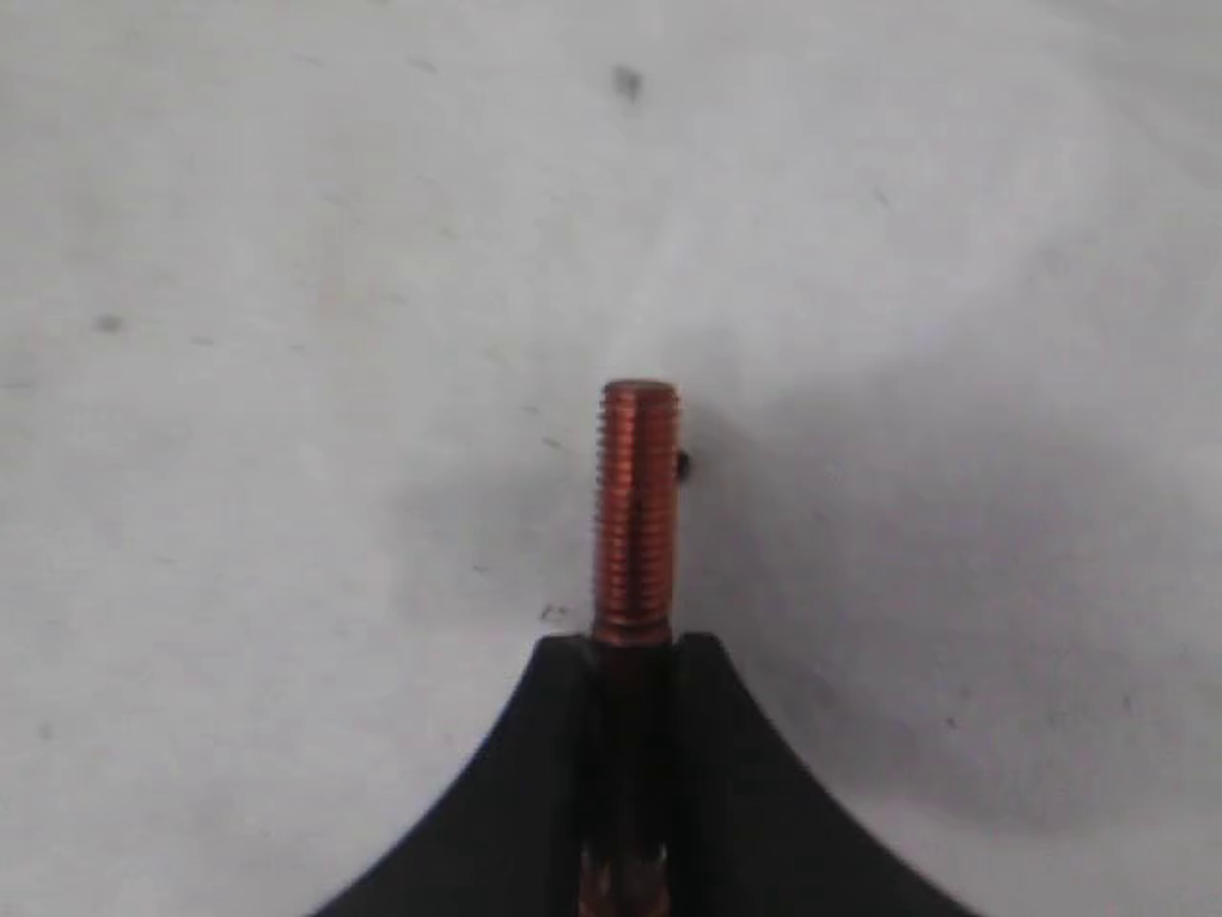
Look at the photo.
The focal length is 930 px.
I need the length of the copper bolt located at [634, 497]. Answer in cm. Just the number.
2.8

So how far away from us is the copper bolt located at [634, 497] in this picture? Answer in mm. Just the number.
100

